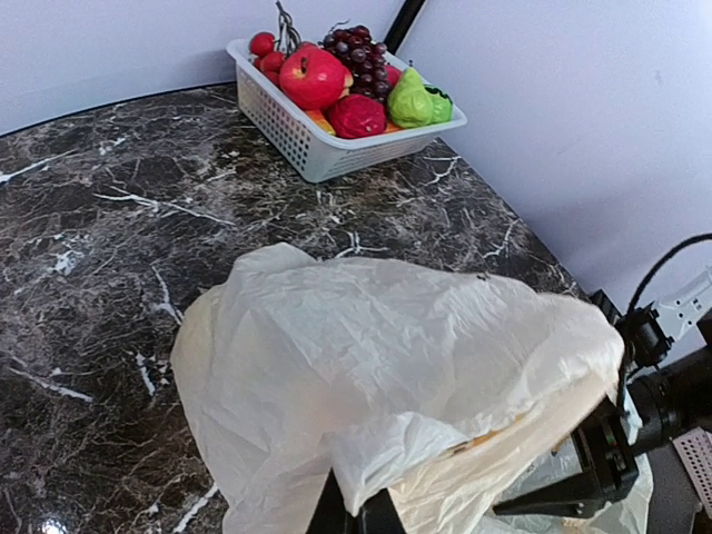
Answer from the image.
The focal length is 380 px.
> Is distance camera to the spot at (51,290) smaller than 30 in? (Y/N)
Y
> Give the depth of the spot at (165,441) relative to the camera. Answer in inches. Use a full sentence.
From where the picture was taken, the spot at (165,441) is about 10.4 in away.
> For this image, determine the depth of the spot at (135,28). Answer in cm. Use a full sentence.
The distance from the camera to the spot at (135,28) is 39.9 cm.
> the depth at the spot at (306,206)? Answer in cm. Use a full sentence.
Looking through the camera, the spot at (306,206) is about 47.5 cm away.
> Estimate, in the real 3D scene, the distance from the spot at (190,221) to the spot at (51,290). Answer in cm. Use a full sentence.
The direct distance between the spot at (190,221) and the spot at (51,290) works out to 16.8 cm.
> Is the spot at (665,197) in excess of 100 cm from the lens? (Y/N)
N
